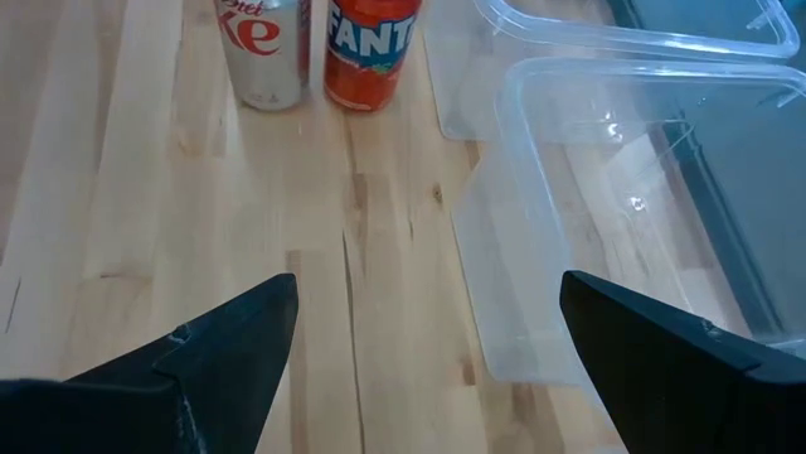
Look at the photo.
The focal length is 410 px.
If this photo were rotated a quarter turn clockwise, which part would the Diet Coke can seen at (265, 25) end up in, top or bottom? Format: JSON

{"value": "top"}

If this photo were printed on thin paper and viewed from the back against a light, which side would the Diet Coke can seen at (265, 25) be on, left or right? Format: JSON

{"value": "right"}

